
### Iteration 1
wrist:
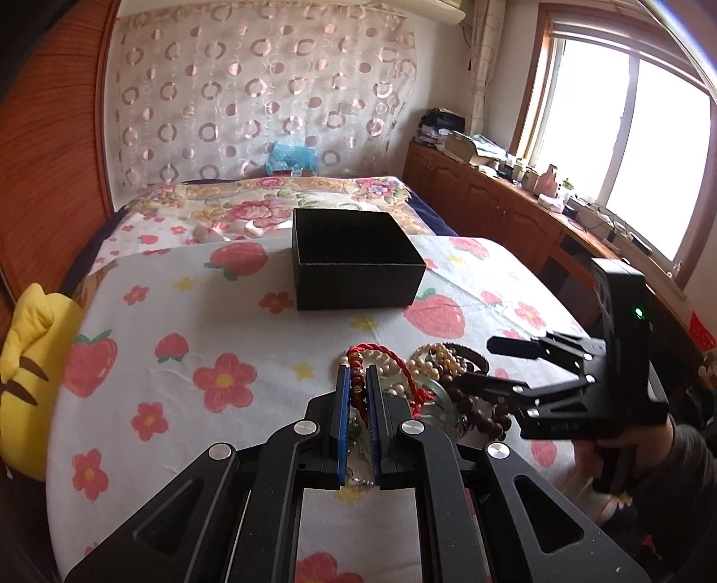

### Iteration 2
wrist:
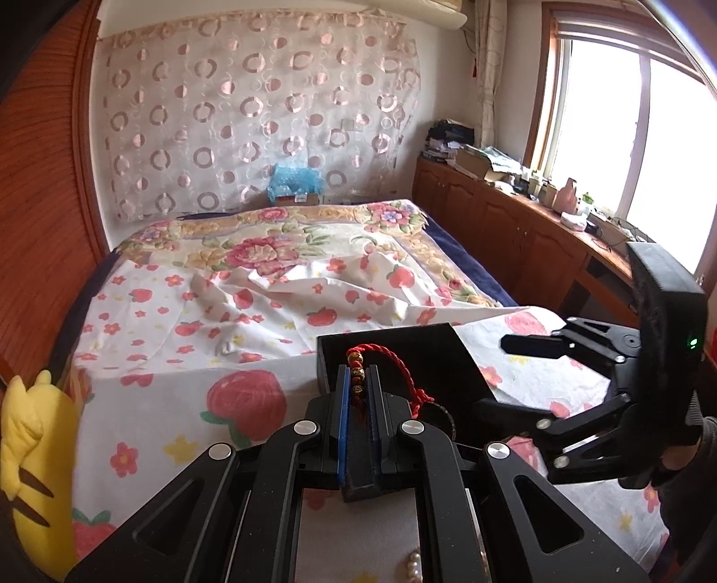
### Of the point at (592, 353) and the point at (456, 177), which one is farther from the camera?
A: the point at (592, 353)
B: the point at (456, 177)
B: the point at (456, 177)

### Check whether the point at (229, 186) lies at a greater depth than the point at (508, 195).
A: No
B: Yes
B: Yes

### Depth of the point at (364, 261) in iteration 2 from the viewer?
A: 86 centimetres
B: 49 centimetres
A: 86 centimetres

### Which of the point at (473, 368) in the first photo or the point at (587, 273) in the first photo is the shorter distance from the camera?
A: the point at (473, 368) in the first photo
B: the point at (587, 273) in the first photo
A: the point at (473, 368) in the first photo

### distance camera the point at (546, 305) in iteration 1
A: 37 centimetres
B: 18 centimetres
A: 37 centimetres

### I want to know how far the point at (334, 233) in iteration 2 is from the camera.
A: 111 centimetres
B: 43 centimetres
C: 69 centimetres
A: 111 centimetres

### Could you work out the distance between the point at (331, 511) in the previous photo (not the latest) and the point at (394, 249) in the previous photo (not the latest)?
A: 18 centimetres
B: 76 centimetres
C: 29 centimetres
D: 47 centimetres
C: 29 centimetres

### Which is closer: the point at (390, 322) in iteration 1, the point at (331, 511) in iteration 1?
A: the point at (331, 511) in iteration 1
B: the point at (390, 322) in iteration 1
A: the point at (331, 511) in iteration 1

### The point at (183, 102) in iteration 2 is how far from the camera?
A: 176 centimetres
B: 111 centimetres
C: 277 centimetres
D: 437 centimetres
B: 111 centimetres

